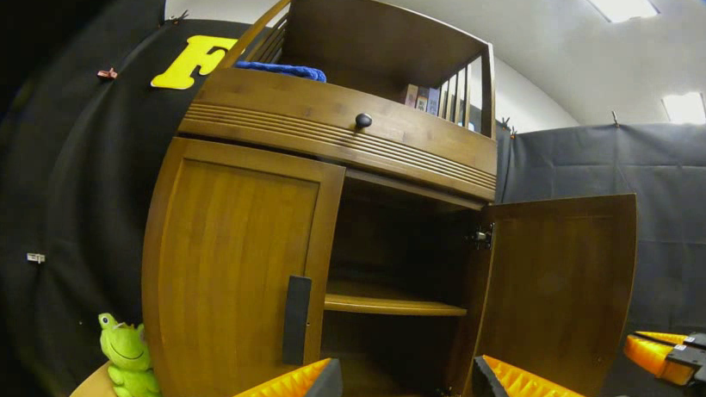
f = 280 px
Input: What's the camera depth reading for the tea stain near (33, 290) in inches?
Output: I don't see the tea stain anywhere in the frame.
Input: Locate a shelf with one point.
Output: (393, 302)
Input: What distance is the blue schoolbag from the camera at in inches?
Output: I don't see any blue schoolbag in this image.
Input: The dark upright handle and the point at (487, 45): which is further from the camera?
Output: the point at (487, 45)
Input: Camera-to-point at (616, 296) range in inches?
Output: 7.7 in
